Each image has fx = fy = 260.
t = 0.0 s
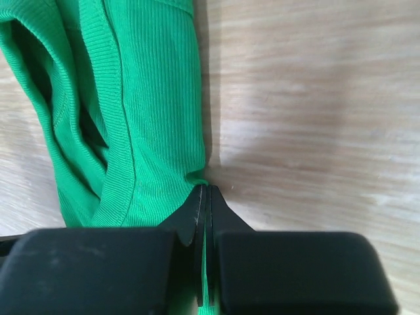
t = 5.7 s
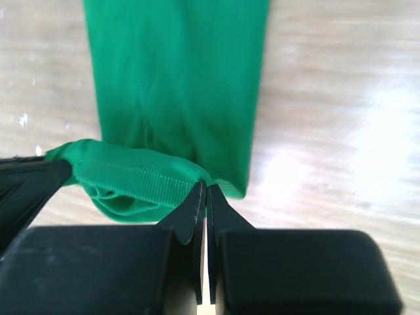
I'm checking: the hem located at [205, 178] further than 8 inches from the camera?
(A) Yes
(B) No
B
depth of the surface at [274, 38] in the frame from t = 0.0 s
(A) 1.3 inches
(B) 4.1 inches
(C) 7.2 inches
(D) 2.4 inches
B
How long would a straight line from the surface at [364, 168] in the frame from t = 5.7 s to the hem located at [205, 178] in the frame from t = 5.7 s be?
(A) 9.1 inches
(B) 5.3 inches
B
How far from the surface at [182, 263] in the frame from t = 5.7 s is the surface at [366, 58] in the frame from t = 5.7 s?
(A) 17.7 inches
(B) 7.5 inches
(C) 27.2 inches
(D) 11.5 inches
B
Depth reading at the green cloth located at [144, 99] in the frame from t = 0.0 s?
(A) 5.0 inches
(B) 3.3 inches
A
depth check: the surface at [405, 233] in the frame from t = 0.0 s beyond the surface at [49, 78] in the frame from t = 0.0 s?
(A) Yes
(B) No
B
